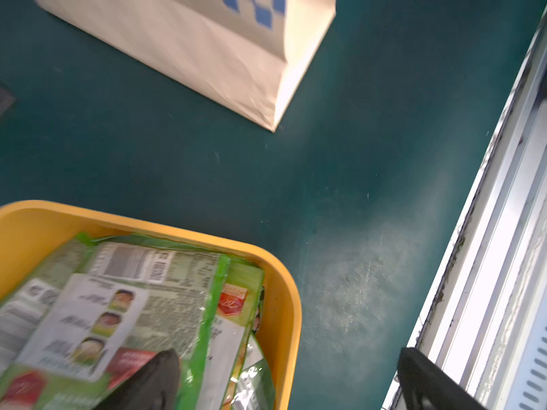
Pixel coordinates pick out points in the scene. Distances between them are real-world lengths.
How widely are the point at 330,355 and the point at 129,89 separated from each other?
0.33 metres

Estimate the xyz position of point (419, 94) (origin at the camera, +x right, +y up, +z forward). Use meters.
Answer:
(0.163, 0.115, 0.250)

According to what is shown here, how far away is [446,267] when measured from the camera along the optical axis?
227 mm

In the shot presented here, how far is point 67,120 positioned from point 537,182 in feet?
1.65

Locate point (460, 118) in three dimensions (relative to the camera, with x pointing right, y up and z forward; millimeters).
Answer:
(208, 90, 246)

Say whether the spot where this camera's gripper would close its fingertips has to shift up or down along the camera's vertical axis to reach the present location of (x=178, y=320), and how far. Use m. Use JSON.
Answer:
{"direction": "down", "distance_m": 0.022}

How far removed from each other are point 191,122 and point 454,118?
0.936 ft

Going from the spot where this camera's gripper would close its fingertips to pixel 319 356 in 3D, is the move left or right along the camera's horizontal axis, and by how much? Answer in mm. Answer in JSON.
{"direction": "right", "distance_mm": 39}

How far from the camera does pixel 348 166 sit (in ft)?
0.79

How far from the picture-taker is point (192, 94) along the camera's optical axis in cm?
25.5

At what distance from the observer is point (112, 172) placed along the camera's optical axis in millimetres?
245

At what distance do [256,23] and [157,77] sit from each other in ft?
0.50

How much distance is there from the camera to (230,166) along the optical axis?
243 mm

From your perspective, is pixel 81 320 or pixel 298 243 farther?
pixel 298 243

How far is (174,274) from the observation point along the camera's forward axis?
0.18 meters

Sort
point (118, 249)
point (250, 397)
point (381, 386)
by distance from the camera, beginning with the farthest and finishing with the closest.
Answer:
1. point (381, 386)
2. point (118, 249)
3. point (250, 397)

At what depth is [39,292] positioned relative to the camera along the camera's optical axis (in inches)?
7.04

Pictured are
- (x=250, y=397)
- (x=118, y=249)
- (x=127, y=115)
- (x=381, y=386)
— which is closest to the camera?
(x=250, y=397)

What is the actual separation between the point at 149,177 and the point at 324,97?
19.8 cm

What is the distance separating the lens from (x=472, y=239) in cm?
22.9

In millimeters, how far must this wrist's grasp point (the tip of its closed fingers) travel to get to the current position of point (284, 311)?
83

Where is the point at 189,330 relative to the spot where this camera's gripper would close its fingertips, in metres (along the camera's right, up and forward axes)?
(-0.066, -0.028, 0.071)

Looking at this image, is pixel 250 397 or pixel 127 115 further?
pixel 127 115

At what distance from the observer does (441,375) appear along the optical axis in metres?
0.07

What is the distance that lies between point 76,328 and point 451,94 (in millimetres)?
397

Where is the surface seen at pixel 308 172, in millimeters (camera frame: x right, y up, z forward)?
(37, 31, 241)

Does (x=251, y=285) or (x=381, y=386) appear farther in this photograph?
(x=381, y=386)
